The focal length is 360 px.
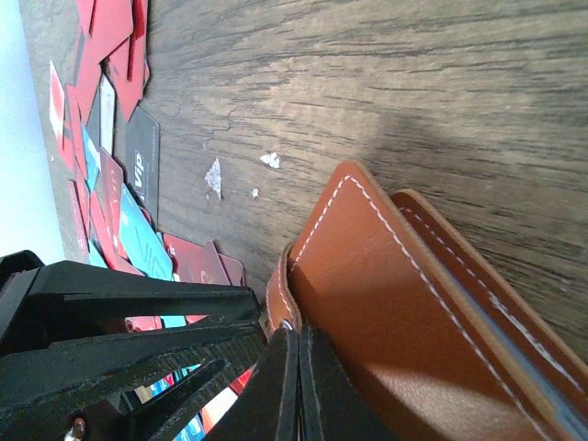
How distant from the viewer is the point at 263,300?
0.146 metres

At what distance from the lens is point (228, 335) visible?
0.119 meters

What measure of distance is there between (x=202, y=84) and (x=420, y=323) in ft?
0.424

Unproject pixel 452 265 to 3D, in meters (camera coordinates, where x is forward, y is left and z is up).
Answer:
(0.069, -0.031, -0.009)

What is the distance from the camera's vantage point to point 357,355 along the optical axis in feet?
0.265

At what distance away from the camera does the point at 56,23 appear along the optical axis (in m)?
0.329

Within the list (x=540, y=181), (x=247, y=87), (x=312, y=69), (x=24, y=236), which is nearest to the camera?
(x=540, y=181)

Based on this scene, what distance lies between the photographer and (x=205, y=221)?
17.2 centimetres

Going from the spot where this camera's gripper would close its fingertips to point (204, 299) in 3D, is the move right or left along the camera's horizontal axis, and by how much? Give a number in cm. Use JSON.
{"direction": "left", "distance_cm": 3.4}

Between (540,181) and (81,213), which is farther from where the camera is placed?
(81,213)

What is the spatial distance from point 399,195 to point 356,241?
0.014m

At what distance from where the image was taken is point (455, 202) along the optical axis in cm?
7.8

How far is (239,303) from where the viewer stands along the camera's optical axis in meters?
0.139

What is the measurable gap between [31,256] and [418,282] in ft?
0.526

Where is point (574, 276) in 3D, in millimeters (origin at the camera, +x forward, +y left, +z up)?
(64, -51, -10)

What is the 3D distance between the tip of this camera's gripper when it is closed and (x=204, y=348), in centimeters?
3.7

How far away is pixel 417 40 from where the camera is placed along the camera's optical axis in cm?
7.8

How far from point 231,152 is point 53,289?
0.081 meters

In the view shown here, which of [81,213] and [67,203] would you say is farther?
[67,203]

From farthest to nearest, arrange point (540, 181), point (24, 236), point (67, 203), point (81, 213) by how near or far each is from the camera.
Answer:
point (24, 236) > point (67, 203) > point (81, 213) > point (540, 181)

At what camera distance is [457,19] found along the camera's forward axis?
71 mm

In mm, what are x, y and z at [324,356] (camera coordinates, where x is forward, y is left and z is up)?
(75, -7, -28)

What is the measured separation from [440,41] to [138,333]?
0.378 feet

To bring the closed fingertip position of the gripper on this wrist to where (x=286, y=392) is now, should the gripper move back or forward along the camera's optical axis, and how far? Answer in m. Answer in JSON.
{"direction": "back", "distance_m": 0.032}

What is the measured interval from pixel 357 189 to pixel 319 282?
0.090 feet

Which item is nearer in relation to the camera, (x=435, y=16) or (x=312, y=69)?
(x=435, y=16)

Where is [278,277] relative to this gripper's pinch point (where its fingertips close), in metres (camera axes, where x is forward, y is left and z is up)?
(0.007, 0.005, 0.018)
